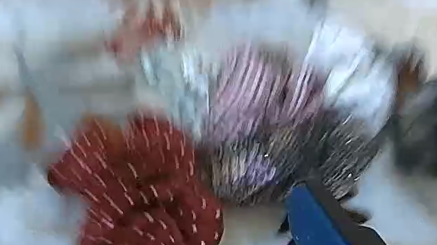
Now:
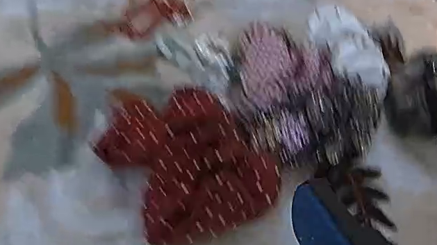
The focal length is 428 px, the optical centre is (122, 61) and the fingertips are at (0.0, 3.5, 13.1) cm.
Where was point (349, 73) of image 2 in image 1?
[336, 103]
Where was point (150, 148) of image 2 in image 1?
[84, 177]
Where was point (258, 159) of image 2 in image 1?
[199, 199]
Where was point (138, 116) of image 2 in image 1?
[83, 144]
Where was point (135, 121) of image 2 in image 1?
[78, 148]
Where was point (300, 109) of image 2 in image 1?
[272, 141]
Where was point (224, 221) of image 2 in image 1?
out of view
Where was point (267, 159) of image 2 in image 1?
[214, 199]
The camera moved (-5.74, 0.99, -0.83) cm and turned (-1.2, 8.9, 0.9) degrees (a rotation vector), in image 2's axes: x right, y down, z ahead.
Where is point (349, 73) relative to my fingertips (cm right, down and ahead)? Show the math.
Same point in image 1: (336, 103)
Lens distortion: significant, but it mostly cancels in the depth
Corrected for the turn = (336, 103) rotated by (1.2, -8.9, -0.9) degrees = (259, 89)
Shift in x = 259 − 349 = -90 px
Pixels from centre = 259 − 122 = 137 px
Depth = (focal length × move right − pixels from centre × move ahead) ÷ shift = (428 × (-5.74) − 137 × (-0.83)) ÷ (-90) = (-2456.72 − (-113.71)) ÷ (-90) = -2343.01 ÷ (-90) = 26.0 cm
Right of the camera ≈ 15.3 cm
Down from the camera ≈ 0.8 cm
From the fingertips = (right, down, depth) − fingertips = (15.3, 0.8, 26.0) − (0.0, 3.5, 13.1) = (15.3, -2.7, 12.9) cm
Between the fingers? no
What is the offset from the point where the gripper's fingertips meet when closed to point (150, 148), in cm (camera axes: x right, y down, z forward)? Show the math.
Same point in image 1: (84, 177)
Lens distortion: small
Corrected for the turn = (84, 177) rotated by (1.2, -8.9, -0.9) degrees = (18, 171)
Shift in x = 18 − 150 = -132 px
Pixels from centre = 18 − 122 = -104 px
Depth = (focal length × move right − pixels from centre × move ahead) ÷ shift = (428 × (-5.74) − (-104) × (-0.83)) ÷ (-132) = (-2456.72 − 86.32) ÷ (-132) = -2543.04 ÷ (-132) = 19.3 cm
Right of the camera = (x − centre x) × depth ÷ focal length = (150 − 122) × 19.3 ÷ 428 = 1.3 cm
Down from the camera = (y − centre y) × depth ÷ focal length = (148 − 61) × 19.3 ÷ 428 = 3.9 cm
From the fingertips = (right, down, depth) − fingertips = (1.3, 3.9, 19.3) − (0.0, 3.5, 13.1) = (1.3, 0.4, 6.2) cm
Between the fingers? no
